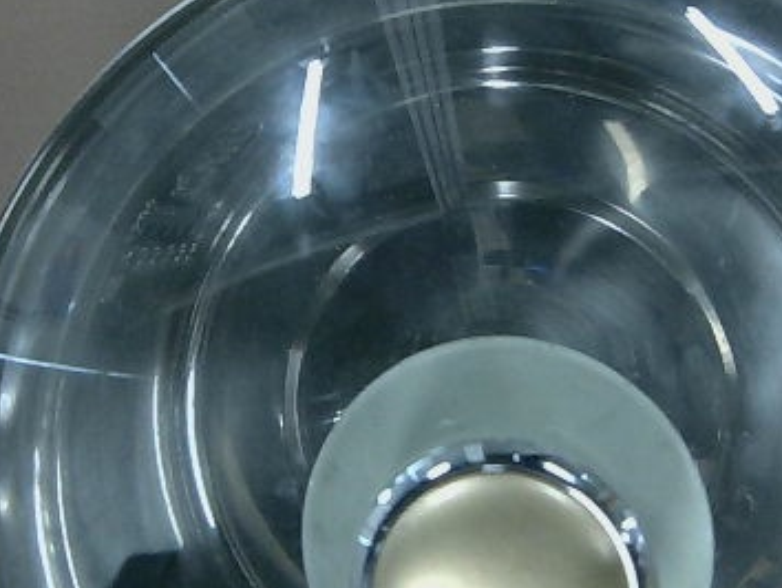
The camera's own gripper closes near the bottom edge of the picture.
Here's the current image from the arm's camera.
Please tell me the depth of the beige-gold knob @ column 504, row 586 as seen from the camera.
(A) 2 centimeters (B) 7 centimeters (C) 3 centimeters (D) 15 centimeters
D
